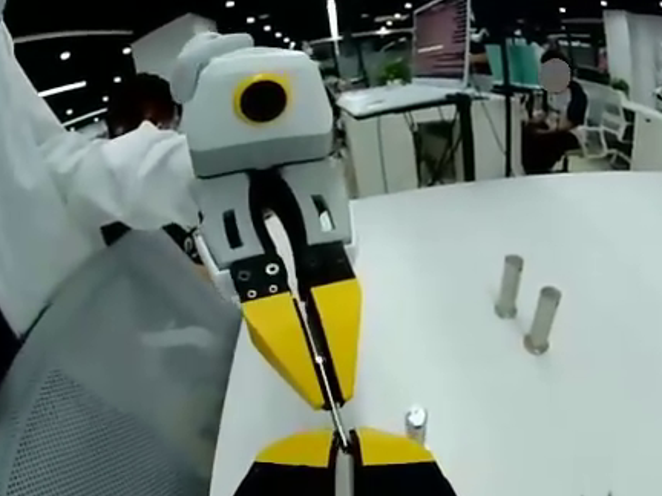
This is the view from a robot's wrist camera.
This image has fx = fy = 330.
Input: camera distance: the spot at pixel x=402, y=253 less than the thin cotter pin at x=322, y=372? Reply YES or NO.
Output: NO
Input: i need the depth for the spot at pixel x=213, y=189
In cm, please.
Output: 16.0 cm
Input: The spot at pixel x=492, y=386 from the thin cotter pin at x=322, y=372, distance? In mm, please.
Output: 196 mm
